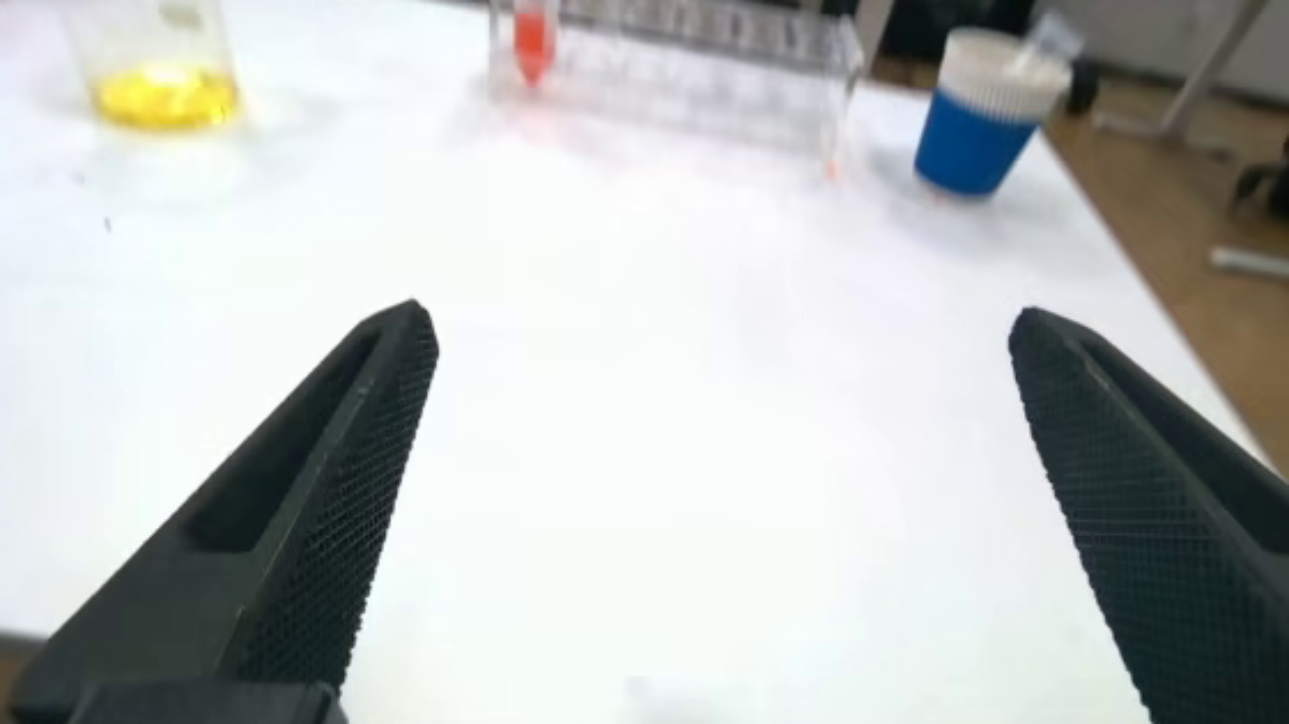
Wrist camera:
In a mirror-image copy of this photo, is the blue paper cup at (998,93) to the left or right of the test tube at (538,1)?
Left.
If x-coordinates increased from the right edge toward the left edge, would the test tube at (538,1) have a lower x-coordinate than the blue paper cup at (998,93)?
No.
